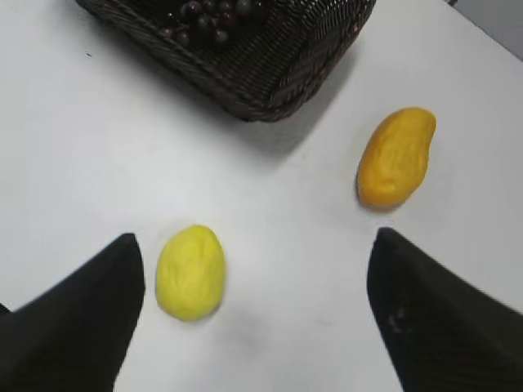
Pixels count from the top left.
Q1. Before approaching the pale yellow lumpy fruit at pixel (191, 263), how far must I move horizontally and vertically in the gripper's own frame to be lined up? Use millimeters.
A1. Left by 53 millimeters; down by 127 millimeters

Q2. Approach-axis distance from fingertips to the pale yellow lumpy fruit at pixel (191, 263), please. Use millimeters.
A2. 177 millimeters

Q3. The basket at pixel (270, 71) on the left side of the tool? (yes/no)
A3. No

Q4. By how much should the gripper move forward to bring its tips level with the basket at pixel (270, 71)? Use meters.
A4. 0.35 meters

